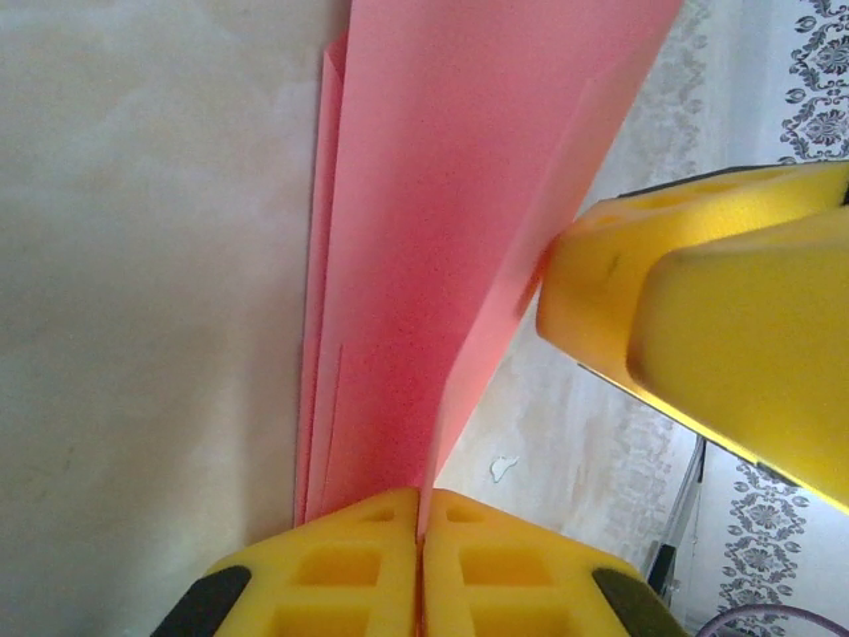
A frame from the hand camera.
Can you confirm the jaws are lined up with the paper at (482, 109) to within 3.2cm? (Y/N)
N.
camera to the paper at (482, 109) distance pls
8.7cm.
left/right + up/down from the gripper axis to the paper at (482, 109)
Right by 1.0cm and up by 6.6cm.
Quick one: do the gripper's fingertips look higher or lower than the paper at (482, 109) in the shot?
Lower.
